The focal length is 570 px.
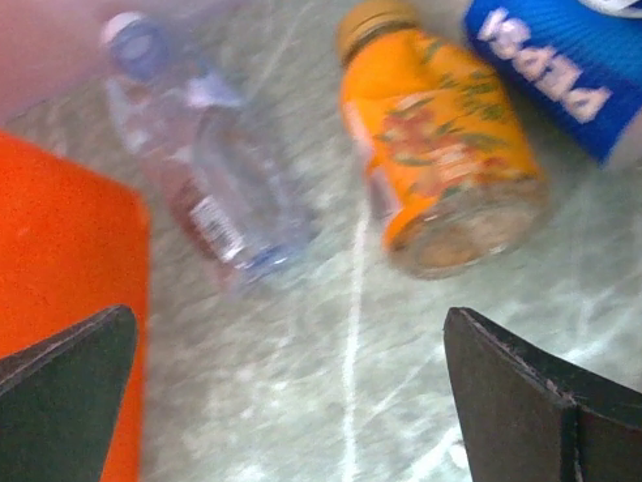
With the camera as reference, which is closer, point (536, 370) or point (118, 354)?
point (536, 370)

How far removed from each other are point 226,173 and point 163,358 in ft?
0.370

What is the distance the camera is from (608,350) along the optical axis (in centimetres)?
21.7

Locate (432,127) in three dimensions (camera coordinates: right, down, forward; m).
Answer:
(0.039, -0.040, 0.202)

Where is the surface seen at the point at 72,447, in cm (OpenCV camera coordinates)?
(-4.9, 4.1, 11.0)

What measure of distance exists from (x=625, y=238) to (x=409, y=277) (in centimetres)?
8.8

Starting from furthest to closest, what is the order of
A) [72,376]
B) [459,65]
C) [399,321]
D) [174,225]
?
[174,225] → [399,321] → [459,65] → [72,376]

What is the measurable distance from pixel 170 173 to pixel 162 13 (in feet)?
0.390

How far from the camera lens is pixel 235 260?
25.0 centimetres

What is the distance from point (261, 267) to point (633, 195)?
0.156m

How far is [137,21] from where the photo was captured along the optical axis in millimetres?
315

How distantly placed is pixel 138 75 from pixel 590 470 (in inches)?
11.28

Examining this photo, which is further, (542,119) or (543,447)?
(542,119)

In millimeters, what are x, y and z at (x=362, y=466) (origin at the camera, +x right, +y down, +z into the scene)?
(18, 100, 250)

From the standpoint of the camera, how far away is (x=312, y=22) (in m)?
0.302

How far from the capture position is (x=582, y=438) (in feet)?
0.243

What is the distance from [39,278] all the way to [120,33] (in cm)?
14.4

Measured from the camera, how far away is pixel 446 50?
0.228m

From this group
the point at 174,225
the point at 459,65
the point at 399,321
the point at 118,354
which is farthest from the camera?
the point at 174,225

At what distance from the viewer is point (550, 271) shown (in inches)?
9.10

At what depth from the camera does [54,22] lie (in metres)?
0.330

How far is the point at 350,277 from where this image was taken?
26.8 cm

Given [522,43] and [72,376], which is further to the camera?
[522,43]
